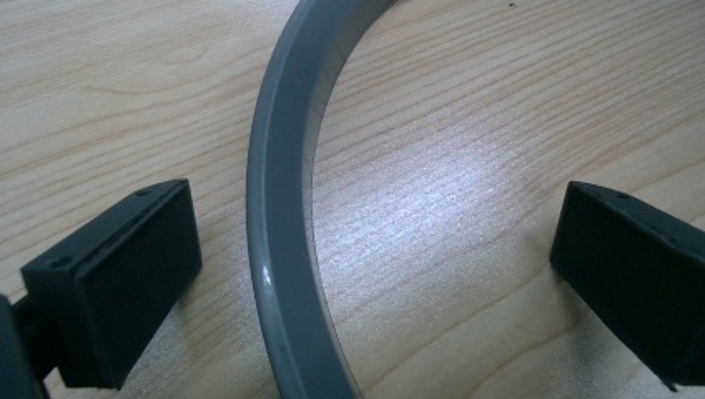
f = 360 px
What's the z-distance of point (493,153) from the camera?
Estimated at 0.110 m.
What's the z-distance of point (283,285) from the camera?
Estimated at 0.069 m.
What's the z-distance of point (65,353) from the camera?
Estimated at 0.055 m.
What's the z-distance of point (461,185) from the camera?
Estimated at 0.105 m.
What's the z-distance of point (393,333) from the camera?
Estimated at 0.089 m.
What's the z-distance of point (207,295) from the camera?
Estimated at 0.092 m.
